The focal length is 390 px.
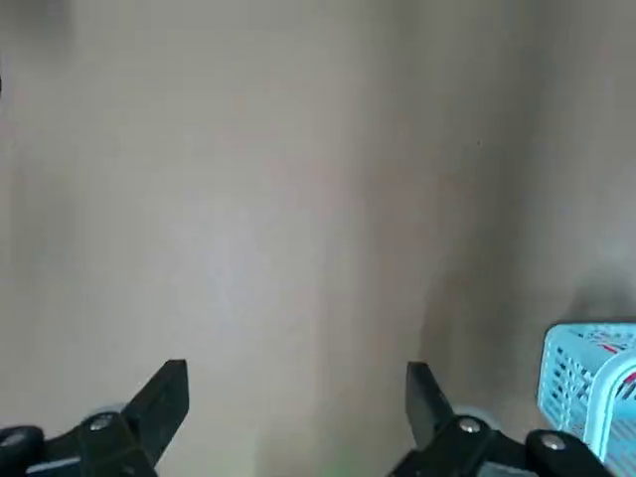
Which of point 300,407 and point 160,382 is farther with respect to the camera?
point 300,407

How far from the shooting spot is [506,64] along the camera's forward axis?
579mm

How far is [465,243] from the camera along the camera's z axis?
0.632m

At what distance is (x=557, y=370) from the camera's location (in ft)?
2.036

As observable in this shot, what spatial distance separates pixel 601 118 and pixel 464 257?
11.84 inches

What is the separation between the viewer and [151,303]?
638 mm

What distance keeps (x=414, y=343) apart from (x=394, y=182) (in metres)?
0.278

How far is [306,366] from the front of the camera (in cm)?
66.7

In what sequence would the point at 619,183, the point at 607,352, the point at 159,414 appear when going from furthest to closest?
the point at 619,183, the point at 607,352, the point at 159,414

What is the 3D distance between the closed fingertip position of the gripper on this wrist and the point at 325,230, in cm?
47.1

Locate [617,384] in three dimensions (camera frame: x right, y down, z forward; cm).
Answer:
(38.1, 18.0, 49.0)

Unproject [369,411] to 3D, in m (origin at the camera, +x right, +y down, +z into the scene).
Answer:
(0.088, 0.301, 0.687)

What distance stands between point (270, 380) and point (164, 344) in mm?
191

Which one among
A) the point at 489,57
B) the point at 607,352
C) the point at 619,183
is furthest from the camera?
the point at 619,183

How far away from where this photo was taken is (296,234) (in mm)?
621

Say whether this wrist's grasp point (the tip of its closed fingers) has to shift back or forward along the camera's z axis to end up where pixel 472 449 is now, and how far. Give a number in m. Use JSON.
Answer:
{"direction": "back", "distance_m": 0.068}

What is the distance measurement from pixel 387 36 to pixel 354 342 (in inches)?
19.18

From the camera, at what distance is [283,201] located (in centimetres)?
61.0

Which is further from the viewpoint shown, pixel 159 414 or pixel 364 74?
pixel 364 74

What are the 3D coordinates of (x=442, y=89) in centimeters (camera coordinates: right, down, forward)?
(18.7, -23.5, 58.4)

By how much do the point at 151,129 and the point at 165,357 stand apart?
14.80 inches

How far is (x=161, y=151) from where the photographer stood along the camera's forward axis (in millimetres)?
592

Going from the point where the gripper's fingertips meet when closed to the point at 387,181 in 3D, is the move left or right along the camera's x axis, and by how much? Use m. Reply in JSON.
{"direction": "right", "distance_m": 0.114}

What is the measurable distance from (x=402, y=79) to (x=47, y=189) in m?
0.576

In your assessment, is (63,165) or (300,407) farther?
(300,407)

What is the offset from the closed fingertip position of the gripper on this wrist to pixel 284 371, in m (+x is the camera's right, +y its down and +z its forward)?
(-0.052, 0.170, 0.511)

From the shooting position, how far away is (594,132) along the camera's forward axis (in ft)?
1.975
